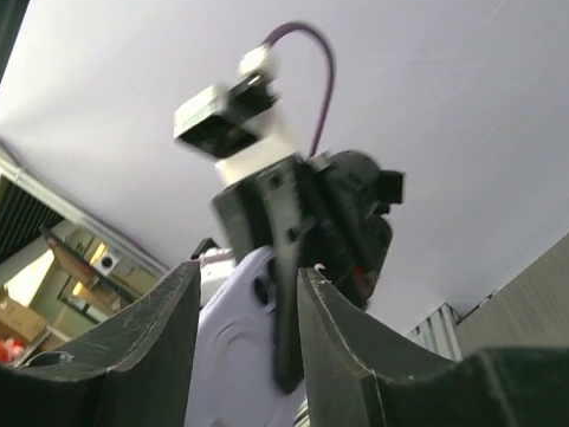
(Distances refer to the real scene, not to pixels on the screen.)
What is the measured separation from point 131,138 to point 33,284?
4321mm

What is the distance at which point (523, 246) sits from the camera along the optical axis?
0.821 meters

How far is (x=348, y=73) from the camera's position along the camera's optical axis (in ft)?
2.444

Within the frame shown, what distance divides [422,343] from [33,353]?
389.9cm

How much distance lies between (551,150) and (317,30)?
1.356 feet

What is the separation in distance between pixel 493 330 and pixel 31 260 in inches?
179.56

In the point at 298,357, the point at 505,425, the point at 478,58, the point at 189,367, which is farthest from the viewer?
the point at 478,58

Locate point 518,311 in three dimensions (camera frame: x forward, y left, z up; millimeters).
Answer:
(707, -348, -147)

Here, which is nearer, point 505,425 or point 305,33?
point 505,425

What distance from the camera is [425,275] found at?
0.873m

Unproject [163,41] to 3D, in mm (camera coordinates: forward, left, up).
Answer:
(757, 200, 284)

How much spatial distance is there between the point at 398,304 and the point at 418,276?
73 millimetres

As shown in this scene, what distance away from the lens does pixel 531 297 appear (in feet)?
2.310

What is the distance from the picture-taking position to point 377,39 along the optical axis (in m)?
0.719

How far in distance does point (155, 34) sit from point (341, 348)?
2.551ft

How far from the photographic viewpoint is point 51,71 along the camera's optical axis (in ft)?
2.647

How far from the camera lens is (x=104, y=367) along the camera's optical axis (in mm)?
65

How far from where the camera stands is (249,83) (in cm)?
27.5

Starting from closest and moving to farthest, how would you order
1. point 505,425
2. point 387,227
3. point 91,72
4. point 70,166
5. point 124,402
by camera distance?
point 505,425
point 124,402
point 387,227
point 91,72
point 70,166

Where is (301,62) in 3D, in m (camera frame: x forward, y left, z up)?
(0.748, -0.026, 0.243)

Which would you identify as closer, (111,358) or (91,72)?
(111,358)

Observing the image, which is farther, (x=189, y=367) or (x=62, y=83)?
(x=62, y=83)

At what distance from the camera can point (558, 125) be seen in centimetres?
73.3
